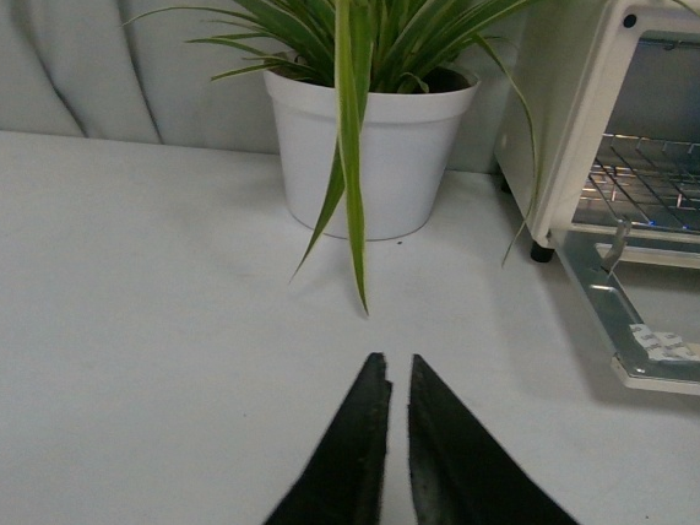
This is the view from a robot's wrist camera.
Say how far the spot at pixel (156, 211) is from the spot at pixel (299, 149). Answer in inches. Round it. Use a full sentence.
A straight line from the spot at pixel (156, 211) to the spot at pixel (299, 149) would be 7 in long.
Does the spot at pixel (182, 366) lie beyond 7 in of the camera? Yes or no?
Yes
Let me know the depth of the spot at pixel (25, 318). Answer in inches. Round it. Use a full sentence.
The spot at pixel (25, 318) sits 13 in from the camera.
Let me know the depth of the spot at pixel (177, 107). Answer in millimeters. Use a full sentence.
In camera coordinates, the spot at pixel (177, 107) has a depth of 591 mm.
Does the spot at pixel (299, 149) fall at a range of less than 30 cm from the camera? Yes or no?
No
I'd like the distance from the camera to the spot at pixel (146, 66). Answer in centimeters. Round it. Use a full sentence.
The estimated depth of the spot at pixel (146, 66) from the camera is 56 cm.
